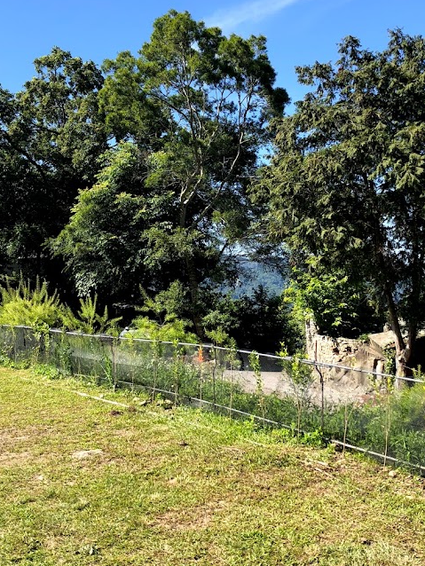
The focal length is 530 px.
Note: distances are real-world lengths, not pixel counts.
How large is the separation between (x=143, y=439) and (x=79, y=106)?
21612mm

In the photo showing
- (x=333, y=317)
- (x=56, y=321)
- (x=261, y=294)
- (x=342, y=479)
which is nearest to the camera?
(x=342, y=479)

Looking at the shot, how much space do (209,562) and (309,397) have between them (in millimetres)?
2963

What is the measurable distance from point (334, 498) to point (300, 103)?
37.3ft

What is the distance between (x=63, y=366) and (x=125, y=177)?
11333 millimetres

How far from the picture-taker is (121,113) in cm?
2043

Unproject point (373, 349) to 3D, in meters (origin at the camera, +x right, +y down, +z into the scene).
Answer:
(4.81, 1.96, 16.00)

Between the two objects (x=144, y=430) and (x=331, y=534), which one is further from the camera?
(x=144, y=430)

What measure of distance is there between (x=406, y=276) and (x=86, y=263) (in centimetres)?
1217

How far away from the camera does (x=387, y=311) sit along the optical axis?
15.2m

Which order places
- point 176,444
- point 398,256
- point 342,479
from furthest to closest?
point 398,256 > point 176,444 > point 342,479

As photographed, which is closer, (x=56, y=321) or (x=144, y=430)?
(x=144, y=430)

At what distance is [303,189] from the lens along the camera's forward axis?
1266 cm

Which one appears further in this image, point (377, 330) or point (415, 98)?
point (377, 330)

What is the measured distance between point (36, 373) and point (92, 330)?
175cm

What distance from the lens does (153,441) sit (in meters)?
6.59

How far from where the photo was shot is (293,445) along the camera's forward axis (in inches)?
250

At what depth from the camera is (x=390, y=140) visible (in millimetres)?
11859

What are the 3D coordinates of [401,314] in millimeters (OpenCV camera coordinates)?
(5077, 831, 14413)

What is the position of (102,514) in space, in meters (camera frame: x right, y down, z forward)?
(-0.94, 1.95, 4.51)

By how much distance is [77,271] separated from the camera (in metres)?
21.1

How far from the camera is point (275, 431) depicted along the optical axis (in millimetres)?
6688

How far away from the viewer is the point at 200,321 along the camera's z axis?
1963 cm
